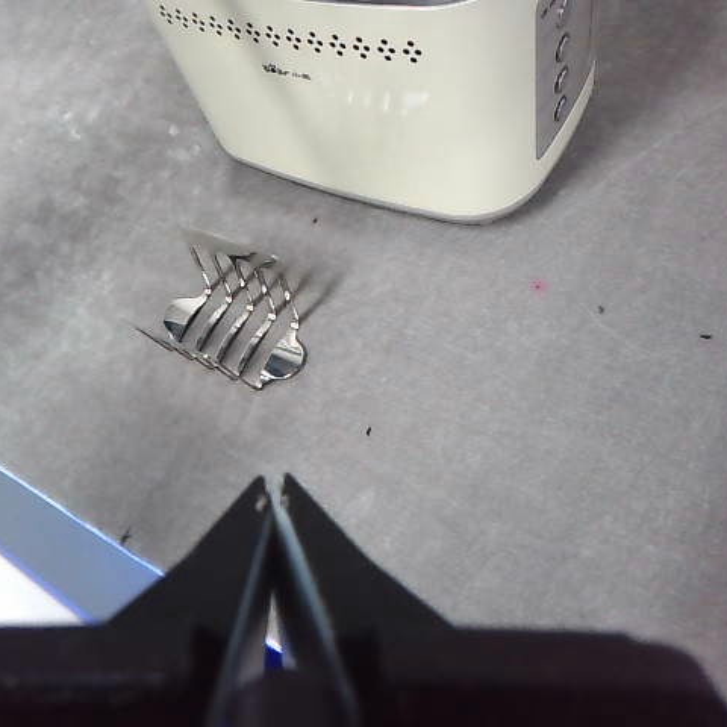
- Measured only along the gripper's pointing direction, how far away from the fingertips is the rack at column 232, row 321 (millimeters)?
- Something like 343 millimeters.
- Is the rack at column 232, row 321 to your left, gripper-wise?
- Yep
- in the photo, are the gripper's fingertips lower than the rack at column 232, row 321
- Yep.
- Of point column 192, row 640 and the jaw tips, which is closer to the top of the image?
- The jaw tips are closer to the top edge than point column 192, row 640.
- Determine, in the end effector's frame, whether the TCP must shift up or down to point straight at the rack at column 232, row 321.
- Move down.
